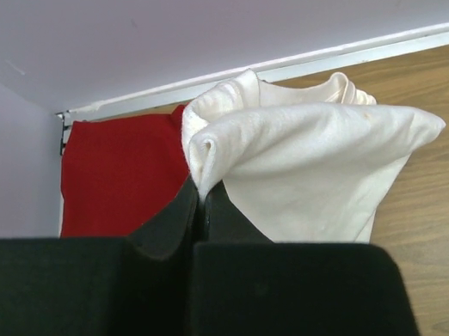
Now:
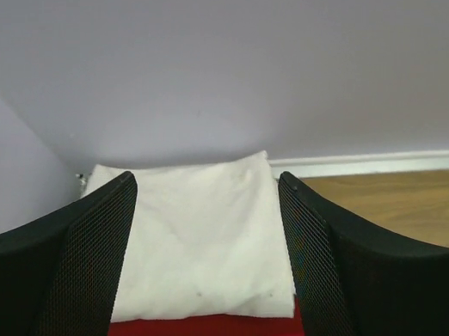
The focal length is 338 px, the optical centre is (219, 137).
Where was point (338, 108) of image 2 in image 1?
out of view
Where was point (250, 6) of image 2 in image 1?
out of view
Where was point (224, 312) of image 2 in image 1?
hidden
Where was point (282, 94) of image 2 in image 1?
out of view
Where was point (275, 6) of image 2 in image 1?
out of view
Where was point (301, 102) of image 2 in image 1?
out of view
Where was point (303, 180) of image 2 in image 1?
[278, 82]
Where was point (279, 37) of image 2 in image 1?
out of view
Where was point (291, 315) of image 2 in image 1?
hidden
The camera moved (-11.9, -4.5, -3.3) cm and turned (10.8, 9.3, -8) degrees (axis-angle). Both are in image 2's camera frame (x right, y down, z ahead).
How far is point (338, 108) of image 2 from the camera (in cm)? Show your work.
Match in image 1: out of view, so can't triangulate
Depth: about 42.5 cm
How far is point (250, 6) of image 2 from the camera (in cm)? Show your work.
Match in image 1: out of view, so can't triangulate
Depth: about 28.7 cm
